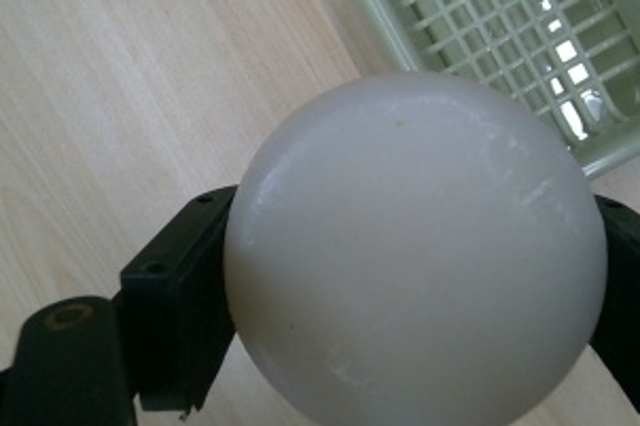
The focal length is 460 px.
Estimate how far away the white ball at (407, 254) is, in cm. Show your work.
Physical size ≈ 6.4 cm
Edge pixels: (225, 254), (605, 254)
Size in pixels = 605 − 225 = 380 px
Depth = focal length × physical size ÷ size in pixels = 460 × 6.4 ÷ 380 = 7.7 cm
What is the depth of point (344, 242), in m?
0.072
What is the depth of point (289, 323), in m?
0.076
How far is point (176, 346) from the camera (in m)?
0.066
